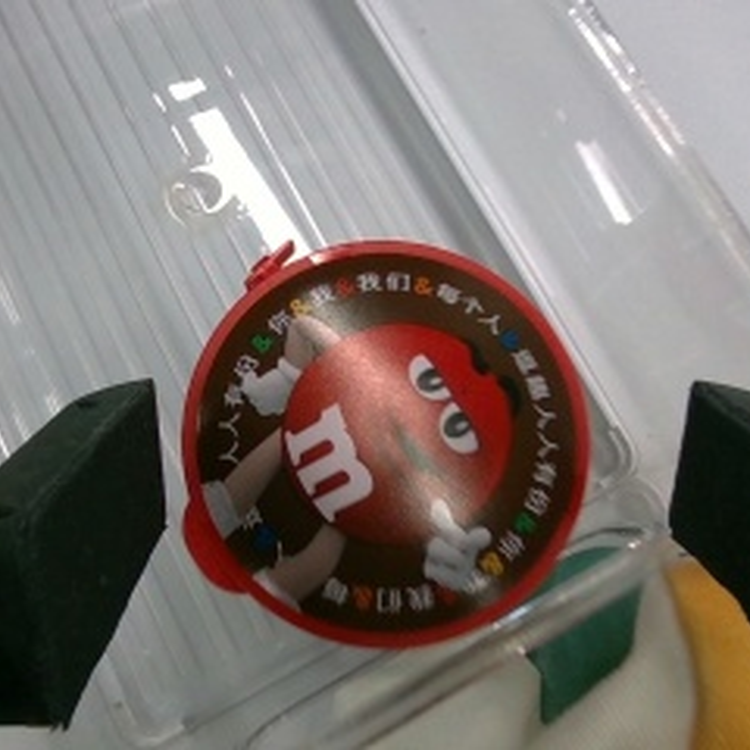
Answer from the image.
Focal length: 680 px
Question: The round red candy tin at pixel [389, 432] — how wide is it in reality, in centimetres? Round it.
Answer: 6 centimetres wide.

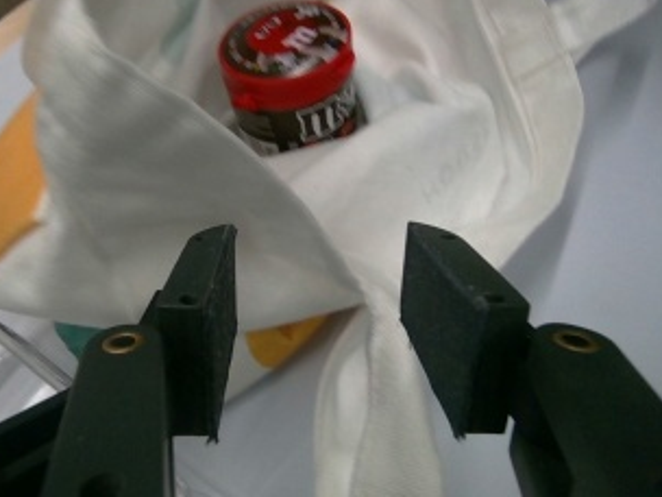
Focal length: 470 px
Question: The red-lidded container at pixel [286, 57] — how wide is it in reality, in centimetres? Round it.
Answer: 6 centimetres wide.

